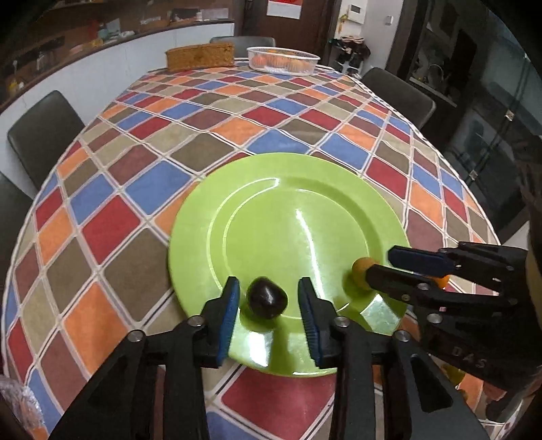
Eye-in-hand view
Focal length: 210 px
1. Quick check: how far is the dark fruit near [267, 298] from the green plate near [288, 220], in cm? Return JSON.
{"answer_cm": 9.0}
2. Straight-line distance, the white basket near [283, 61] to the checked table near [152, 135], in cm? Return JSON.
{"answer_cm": 50.5}
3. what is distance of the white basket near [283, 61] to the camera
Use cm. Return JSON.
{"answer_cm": 50.4}
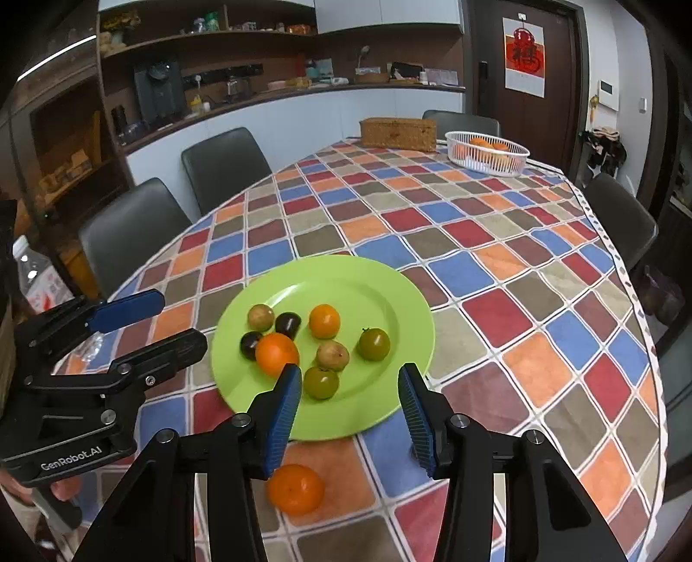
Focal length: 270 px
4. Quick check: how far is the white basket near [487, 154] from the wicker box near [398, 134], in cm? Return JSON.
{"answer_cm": 32.1}
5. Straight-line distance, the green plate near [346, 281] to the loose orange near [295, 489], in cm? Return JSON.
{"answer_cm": 22.3}
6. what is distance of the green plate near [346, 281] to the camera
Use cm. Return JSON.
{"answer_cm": 30.6}
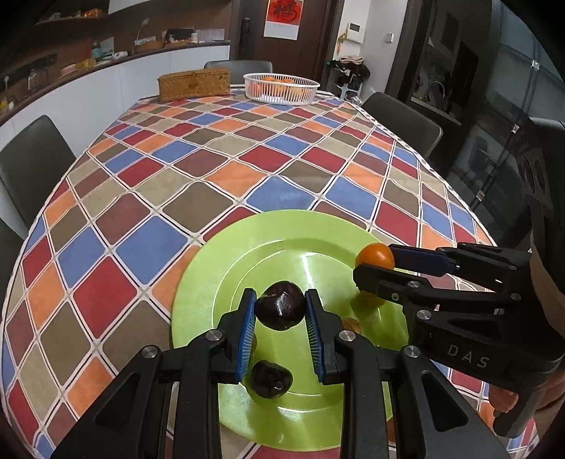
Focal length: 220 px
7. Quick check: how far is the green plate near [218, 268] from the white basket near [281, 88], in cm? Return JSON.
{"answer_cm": 61.8}
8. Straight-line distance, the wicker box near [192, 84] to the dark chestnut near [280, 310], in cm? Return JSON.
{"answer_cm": 77.2}
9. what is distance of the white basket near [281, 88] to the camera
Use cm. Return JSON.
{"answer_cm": 55.2}
